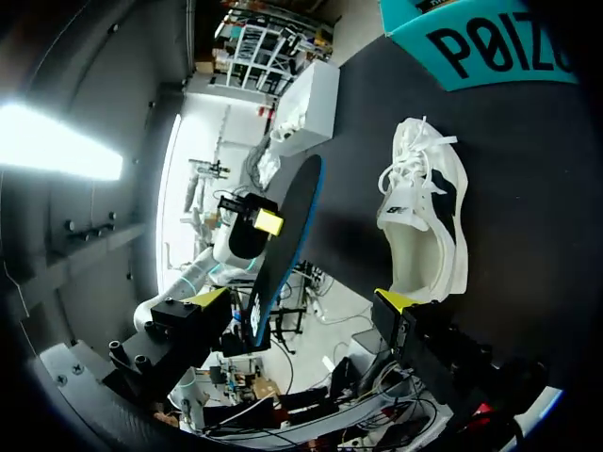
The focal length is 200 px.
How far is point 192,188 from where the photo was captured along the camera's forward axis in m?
1.537

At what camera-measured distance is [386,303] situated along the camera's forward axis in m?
0.092

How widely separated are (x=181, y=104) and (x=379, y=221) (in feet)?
17.827

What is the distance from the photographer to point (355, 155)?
0.463 metres

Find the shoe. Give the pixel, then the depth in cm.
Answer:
(419, 227), 18.5 cm

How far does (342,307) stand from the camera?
1.591 metres

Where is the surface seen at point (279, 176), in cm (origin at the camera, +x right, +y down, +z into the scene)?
(-12.1, -23.4, 100.5)

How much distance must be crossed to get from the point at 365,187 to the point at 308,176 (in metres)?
0.250

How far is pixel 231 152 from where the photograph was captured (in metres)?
4.094

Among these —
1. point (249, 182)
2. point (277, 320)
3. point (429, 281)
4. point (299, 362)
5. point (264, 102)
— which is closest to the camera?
point (429, 281)

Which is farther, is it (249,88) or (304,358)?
(249,88)

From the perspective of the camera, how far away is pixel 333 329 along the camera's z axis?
5.439 ft

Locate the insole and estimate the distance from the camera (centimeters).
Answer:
[284,245], 21.5 centimeters

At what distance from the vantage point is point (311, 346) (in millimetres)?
1946

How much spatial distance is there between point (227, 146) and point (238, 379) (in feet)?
18.551

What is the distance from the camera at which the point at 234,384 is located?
3.344 metres

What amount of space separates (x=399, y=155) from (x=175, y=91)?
5615 mm

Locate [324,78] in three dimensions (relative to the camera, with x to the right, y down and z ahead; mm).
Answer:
(71, -468, 527)

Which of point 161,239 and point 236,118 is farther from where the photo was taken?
point 236,118
